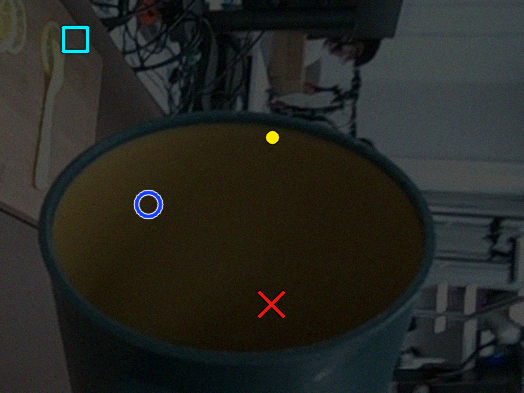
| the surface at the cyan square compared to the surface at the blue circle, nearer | the surface at the blue circle |
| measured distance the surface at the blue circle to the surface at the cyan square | 0.699 meters |
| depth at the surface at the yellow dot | 0.176 meters |
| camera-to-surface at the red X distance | 0.194 meters |
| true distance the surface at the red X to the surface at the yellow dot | 0.046 meters |
